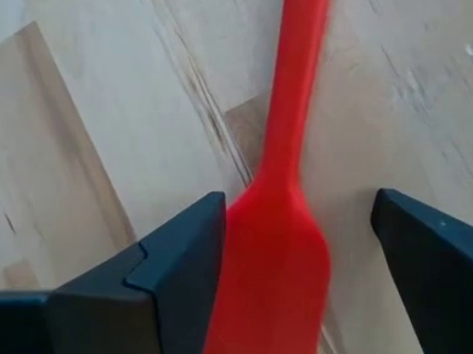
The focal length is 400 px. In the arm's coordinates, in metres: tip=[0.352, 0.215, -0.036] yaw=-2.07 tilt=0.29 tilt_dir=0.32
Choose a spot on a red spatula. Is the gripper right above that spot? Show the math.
Red spatula: pixel (288, 150)
Spot straight below the gripper: (311, 204)
Gap right in the image ~ -0.005 m
Gap up in the image ~ 0.017 m
Image right, in the arm's axes = (cos(yaw), sin(yaw)) = (cos(-2.07), sin(-2.07)) = (-0.479, -0.878)
Image up, in the arm's axes = (-sin(yaw), cos(yaw)) = (0.878, -0.479)
Move = gap right * image right + gap up * image up = -0.005 * (-0.479, -0.878) + 0.017 * (0.878, -0.479) = (0.017, -0.004) m
Goal = tip + move = (0.352, 0.215) + (0.017, -0.004) = (0.369, 0.211) m
Distance to move = sqrt(0.017**2 + (-0.004)**2) = 0.017 m
Lined up (within 0.02 m)? 0.017 < 0.02, so yes
